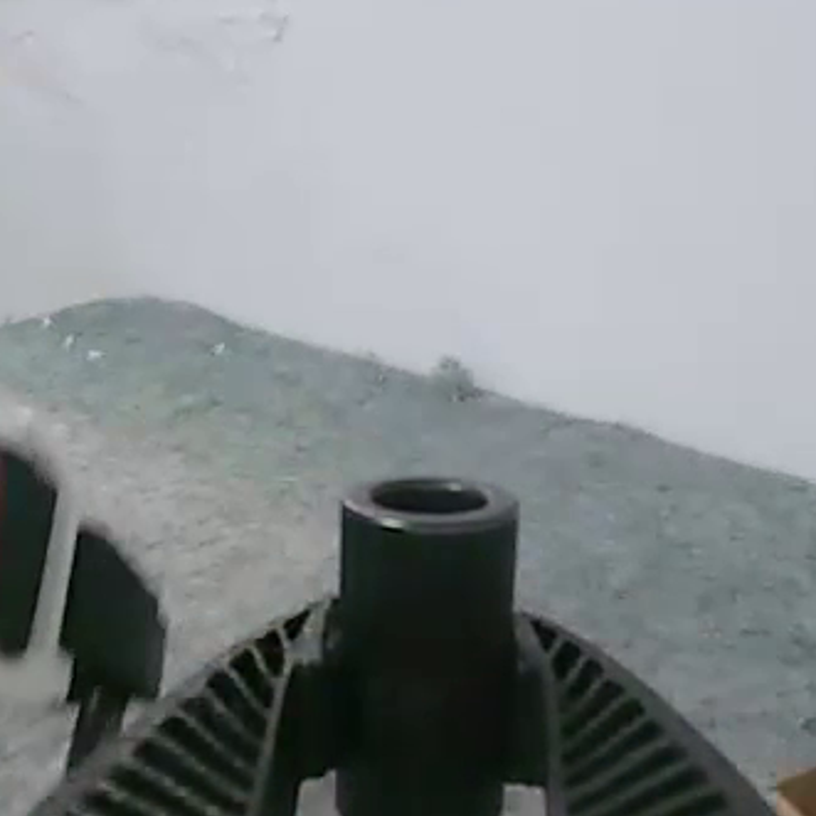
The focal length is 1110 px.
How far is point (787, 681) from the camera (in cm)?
35.2
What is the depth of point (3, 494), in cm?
17.7
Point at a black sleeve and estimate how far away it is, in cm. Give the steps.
Location: (430, 624)
Endpoints: (330, 658), (515, 665)
Apparent size = √((515 − 330)² + (665 − 658)²) = 185 px
Actual size ≈ 2.0 cm
Distance from the camera = focal length × actual size ÷ apparent size = 1110 × 2.0 ÷ 185 = 12.0 cm
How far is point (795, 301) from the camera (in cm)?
49.7
